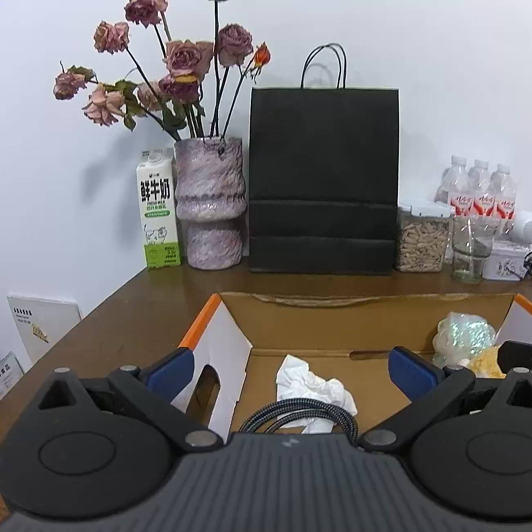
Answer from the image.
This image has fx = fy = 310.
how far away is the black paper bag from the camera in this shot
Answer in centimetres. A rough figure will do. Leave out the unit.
48
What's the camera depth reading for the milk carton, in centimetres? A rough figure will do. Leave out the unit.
53
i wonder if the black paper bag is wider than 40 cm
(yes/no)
No
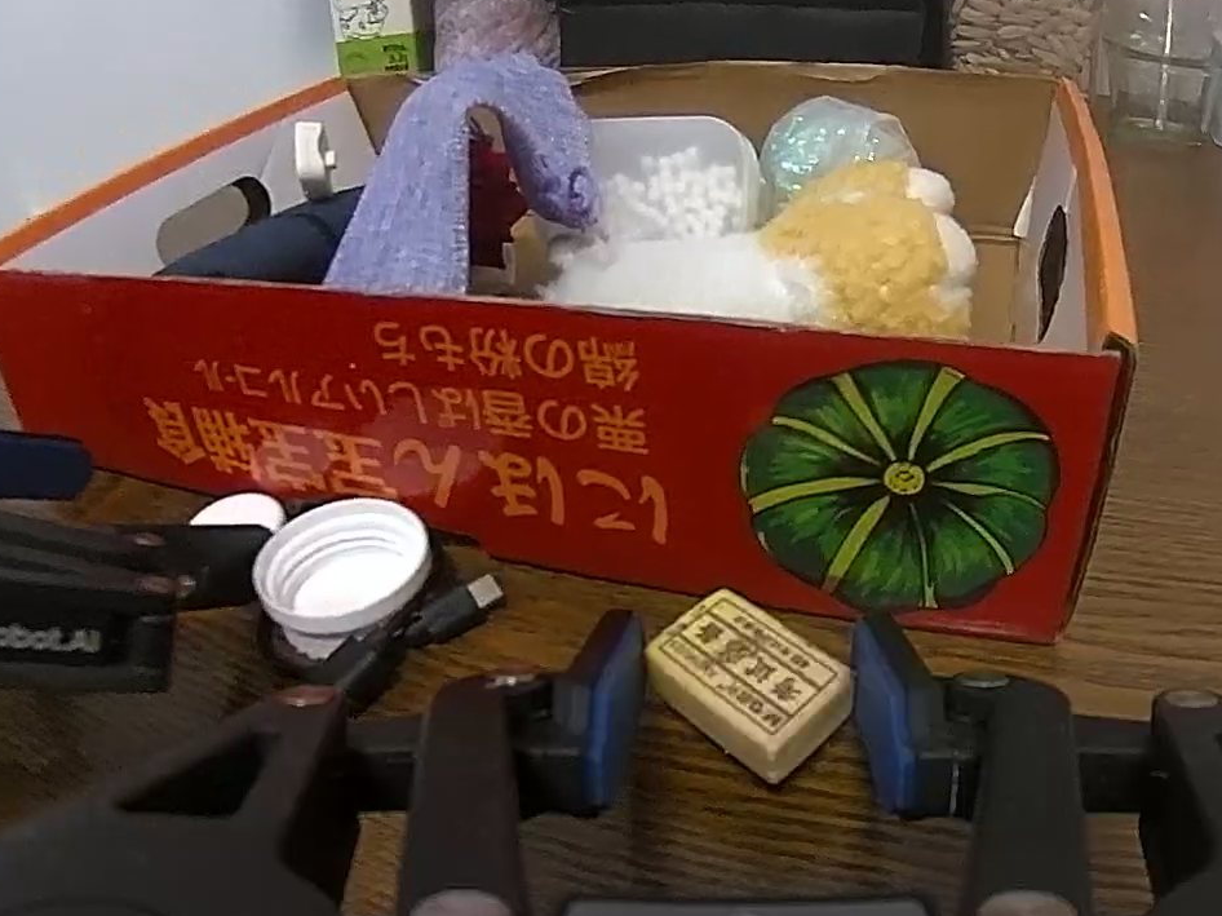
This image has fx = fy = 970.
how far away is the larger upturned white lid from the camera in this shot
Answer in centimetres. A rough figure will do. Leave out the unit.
20
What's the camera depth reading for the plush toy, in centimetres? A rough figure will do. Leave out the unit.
23
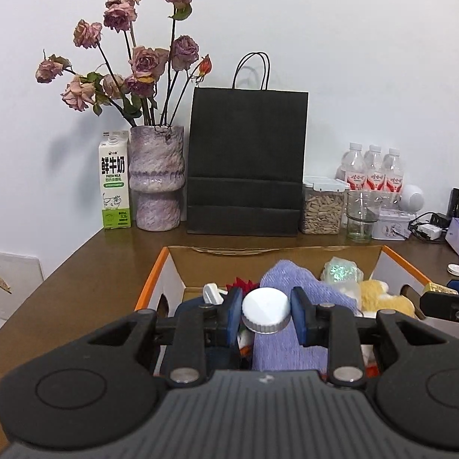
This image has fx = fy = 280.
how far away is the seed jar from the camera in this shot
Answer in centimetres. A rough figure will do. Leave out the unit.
63
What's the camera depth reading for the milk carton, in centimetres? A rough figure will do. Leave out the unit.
57
